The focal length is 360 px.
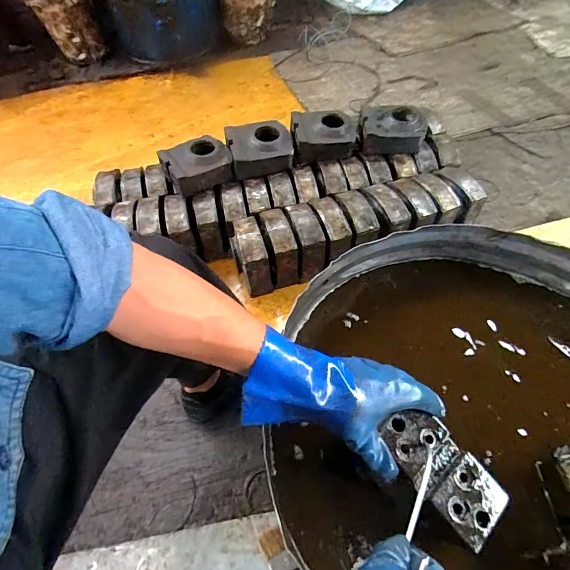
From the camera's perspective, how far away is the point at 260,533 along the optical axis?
27.27 inches

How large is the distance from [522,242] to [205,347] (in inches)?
21.09

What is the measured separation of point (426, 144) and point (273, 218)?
0.548 meters

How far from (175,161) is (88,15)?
1559 mm

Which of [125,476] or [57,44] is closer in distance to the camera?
[125,476]

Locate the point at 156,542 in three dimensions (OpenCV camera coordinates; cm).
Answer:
(-24.8, 49.4, 69.5)

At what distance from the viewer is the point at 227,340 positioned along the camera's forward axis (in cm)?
35.7

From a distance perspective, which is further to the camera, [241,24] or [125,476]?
[241,24]

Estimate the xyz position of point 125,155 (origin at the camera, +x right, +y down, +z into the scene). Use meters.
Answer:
(-0.721, -0.587, 1.593)

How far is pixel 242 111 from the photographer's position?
5.408 ft

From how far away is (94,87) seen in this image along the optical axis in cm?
196.6

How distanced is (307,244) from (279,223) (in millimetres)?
97

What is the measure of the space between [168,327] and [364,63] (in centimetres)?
207.8

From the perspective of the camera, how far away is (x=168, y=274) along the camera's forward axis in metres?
0.351

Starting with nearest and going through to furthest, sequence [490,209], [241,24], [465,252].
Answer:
[465,252] → [490,209] → [241,24]

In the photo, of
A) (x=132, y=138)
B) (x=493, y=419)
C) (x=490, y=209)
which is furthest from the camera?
(x=132, y=138)

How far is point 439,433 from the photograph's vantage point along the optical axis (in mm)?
422

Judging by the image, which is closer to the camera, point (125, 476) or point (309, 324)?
point (309, 324)

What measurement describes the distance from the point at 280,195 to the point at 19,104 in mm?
1702

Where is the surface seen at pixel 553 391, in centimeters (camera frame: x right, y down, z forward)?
(38.9, 15.4, 53.1)

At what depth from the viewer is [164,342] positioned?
13.75 inches

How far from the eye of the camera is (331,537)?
439 mm

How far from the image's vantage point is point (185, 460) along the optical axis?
79.1 cm
